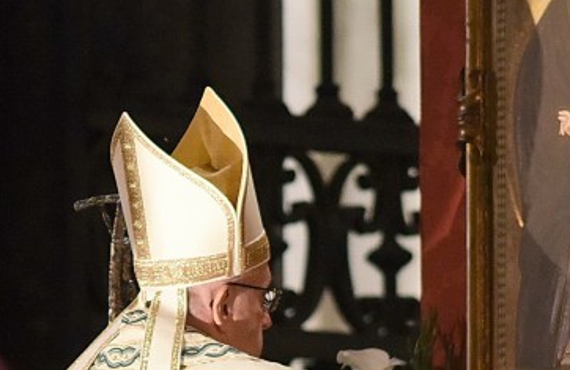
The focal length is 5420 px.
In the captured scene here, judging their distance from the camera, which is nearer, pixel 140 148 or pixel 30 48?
pixel 140 148

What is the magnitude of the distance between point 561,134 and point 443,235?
1.11 meters

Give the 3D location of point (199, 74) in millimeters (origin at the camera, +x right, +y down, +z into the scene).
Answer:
(-325, -417, 20510)

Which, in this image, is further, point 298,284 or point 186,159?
point 298,284

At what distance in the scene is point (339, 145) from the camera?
2073cm

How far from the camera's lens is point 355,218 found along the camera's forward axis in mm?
20611

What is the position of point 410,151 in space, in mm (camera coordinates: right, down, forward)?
(479, -126, 20740)

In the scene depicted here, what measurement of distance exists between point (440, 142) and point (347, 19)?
591 cm

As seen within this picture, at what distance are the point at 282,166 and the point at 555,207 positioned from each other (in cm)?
611

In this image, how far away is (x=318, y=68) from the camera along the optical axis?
69.7 ft

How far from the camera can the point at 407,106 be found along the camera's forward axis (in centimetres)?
2127

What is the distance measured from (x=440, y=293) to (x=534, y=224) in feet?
2.86

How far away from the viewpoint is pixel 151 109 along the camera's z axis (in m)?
20.0

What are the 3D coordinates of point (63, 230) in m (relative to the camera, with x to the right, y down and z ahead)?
(-0.79, 0.16, 19.28)

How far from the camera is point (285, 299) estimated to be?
2033 centimetres

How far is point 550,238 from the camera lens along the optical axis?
1448 cm

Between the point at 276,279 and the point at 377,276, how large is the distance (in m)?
0.61

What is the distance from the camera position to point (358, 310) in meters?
20.4

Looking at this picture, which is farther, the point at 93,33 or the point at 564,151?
the point at 93,33

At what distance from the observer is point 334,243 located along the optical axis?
807 inches

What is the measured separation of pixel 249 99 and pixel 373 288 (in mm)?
862
